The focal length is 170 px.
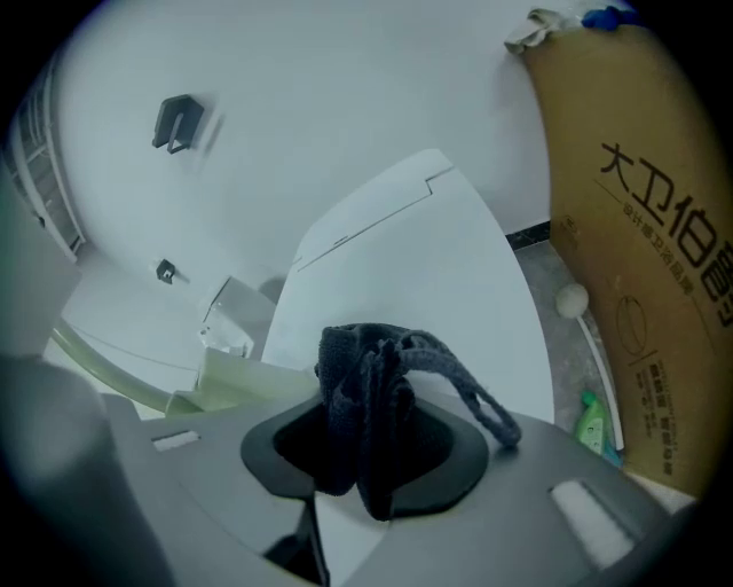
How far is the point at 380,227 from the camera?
24.2 centimetres

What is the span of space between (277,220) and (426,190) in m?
0.585

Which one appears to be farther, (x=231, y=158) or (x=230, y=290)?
(x=230, y=290)

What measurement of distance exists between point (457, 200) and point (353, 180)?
0.397 m

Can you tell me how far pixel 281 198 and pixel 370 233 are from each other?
468 mm

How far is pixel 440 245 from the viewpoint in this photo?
0.158 m

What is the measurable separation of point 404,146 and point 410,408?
0.537 meters

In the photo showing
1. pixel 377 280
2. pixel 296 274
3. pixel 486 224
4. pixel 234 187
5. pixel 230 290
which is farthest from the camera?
pixel 230 290

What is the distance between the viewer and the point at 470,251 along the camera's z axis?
13.5 centimetres

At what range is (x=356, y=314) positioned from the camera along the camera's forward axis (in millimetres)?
189

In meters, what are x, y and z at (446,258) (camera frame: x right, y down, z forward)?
(0.071, -0.036, 0.148)

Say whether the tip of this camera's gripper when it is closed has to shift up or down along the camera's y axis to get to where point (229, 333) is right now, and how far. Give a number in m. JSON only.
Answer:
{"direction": "down", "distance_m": 0.121}

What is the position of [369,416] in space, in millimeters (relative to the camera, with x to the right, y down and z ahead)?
(1, 54, 69)

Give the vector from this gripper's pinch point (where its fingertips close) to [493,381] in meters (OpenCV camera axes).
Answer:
(0.081, -0.004, -0.023)

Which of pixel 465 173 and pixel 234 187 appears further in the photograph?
pixel 234 187

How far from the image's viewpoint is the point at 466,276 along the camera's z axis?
0.416ft

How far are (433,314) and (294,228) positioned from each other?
25.75 inches

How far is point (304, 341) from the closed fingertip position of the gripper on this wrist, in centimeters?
14.7

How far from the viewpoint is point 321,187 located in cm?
47.8

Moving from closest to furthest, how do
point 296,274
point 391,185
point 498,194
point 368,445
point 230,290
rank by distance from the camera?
point 368,445 → point 391,185 → point 296,274 → point 498,194 → point 230,290

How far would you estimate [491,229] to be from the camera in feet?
0.420

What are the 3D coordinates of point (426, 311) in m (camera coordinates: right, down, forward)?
(0.048, 0.011, 0.137)

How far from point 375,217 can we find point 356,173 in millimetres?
287

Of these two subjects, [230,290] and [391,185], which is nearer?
[391,185]

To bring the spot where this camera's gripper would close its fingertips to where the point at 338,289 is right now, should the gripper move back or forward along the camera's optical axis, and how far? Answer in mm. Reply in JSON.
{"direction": "forward", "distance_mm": 128}

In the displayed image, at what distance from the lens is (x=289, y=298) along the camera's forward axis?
33.0cm

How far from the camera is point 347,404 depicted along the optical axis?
0.233ft
